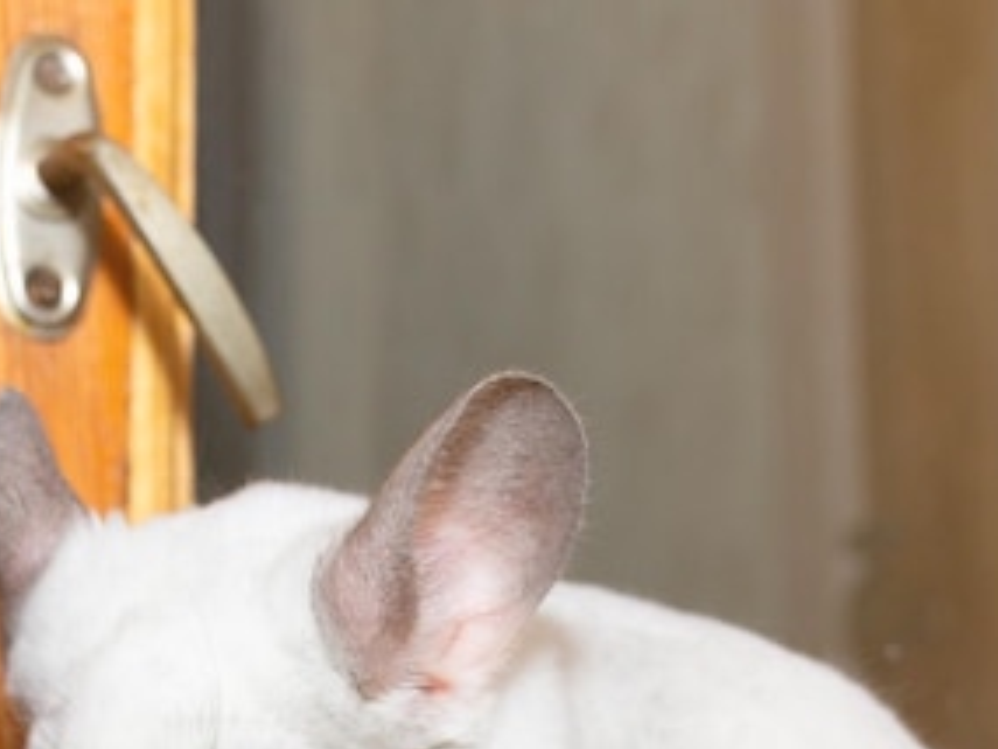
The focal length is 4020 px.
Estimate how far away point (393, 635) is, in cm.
77.9
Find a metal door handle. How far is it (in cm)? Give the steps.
Position in the image: (64, 218)
Edges: (1, 75), (264, 421)
Apparent size = √((264 − 1)² + (421 − 75)²) = 435 px
Real size ≈ 9.8 cm
Depth = focal length × real size / apparent size = 4020 × 9.8 / 435 = 90.6 cm
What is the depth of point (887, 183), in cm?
114.6
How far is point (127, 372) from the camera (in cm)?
91.7
